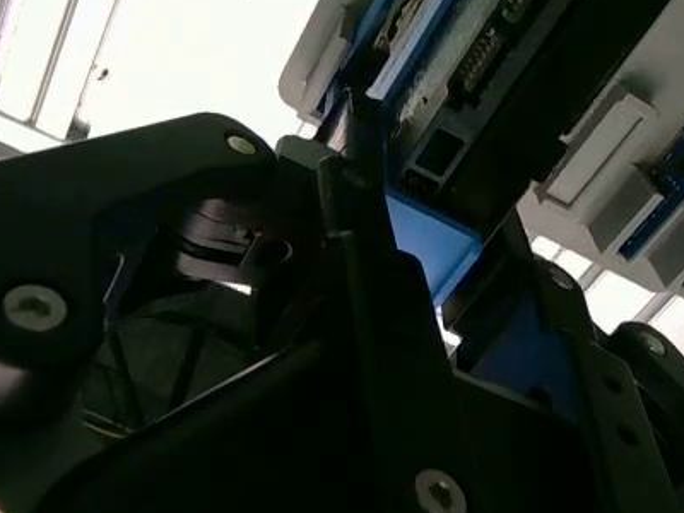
distance pixel (599, 424) and pixel (199, 24)
In meters, please.

Around 0.229m

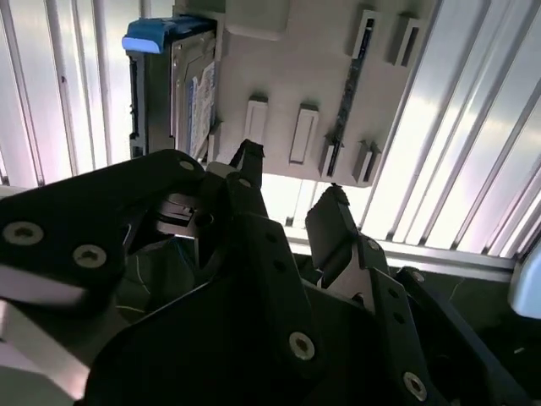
distance pixel (204, 146) and pixel (91, 156)
In meters, please.

Around 0.148m

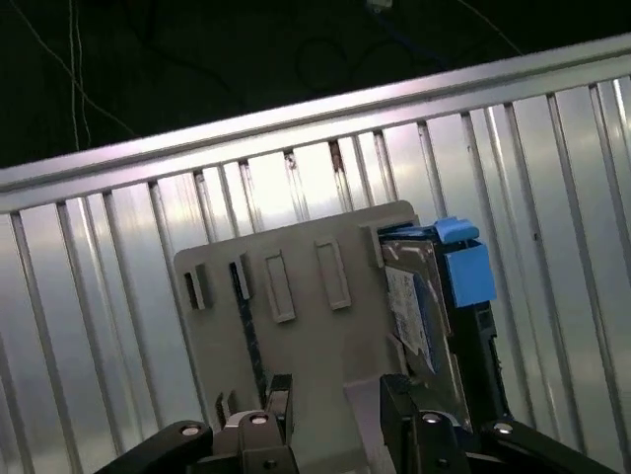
distance pixel (357, 454) and pixel (497, 417)
In meters, please.

Around 0.182m

